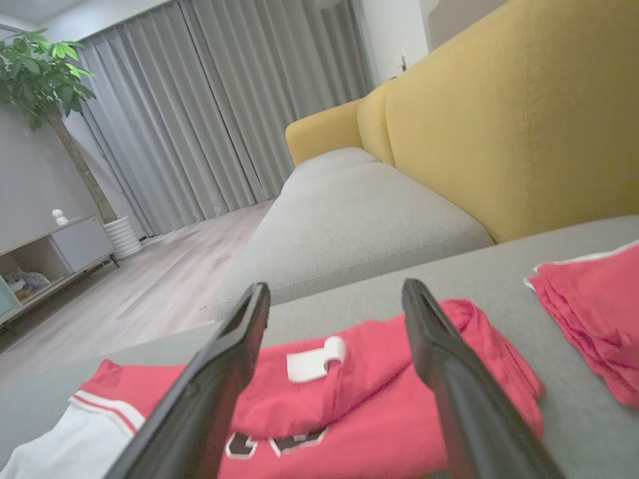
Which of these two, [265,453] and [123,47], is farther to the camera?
[123,47]

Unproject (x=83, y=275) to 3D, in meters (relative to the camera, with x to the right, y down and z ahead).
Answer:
(-2.130, 0.330, 3.000)

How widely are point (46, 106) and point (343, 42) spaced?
2.688m

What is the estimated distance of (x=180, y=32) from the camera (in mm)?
3323

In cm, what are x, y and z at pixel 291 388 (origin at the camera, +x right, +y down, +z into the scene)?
(-2.2, 11.8, 25.3)

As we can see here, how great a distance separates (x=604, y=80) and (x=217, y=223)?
3.249 meters

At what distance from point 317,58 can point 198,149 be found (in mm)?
1536

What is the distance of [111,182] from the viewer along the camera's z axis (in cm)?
358.1

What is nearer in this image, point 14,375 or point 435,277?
point 435,277

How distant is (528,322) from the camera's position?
0.262 meters

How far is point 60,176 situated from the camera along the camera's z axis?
3.008 metres

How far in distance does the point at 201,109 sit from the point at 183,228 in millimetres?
1286

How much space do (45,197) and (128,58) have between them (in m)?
1.598

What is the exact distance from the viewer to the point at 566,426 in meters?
0.176

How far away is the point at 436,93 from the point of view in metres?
0.786

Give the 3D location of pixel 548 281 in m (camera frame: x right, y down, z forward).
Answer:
(0.207, 0.038, 0.286)

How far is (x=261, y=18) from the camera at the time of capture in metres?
3.294

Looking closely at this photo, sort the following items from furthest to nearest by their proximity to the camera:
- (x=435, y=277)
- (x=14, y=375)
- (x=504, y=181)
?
1. (x=14, y=375)
2. (x=504, y=181)
3. (x=435, y=277)

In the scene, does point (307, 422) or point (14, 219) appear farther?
point (14, 219)

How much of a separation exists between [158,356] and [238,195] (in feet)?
11.490

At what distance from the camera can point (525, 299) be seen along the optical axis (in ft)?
0.961

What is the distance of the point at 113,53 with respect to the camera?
3375 millimetres

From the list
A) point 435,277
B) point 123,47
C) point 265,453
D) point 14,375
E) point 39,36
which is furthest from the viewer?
point 123,47
